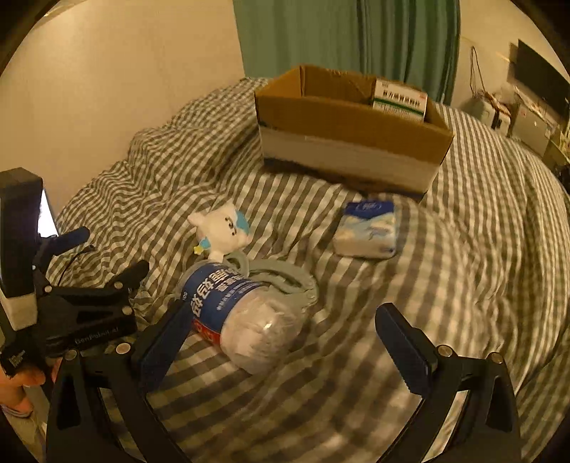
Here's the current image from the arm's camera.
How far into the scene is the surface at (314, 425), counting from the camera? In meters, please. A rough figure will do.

0.09 meters

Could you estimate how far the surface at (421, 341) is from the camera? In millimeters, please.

68 millimeters

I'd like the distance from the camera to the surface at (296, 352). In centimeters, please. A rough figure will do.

15 centimeters

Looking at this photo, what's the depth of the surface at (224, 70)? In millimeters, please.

555 millimeters

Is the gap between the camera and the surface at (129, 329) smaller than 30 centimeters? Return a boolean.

true

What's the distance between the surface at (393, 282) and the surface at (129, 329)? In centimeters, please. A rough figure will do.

18 centimeters

